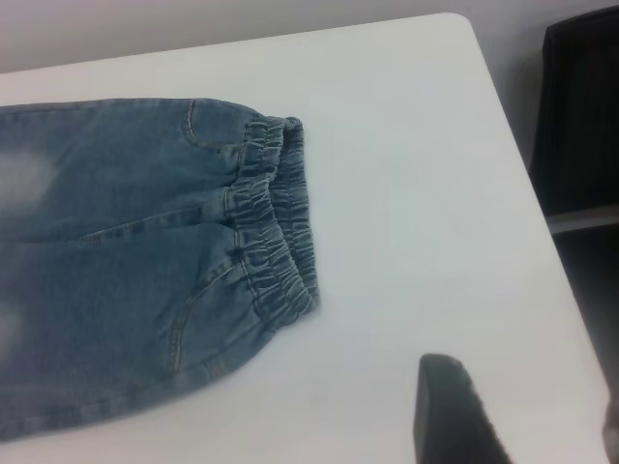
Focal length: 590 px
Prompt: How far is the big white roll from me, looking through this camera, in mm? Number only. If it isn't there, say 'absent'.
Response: absent

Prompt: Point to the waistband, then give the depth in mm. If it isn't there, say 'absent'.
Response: (276, 227), 533 mm

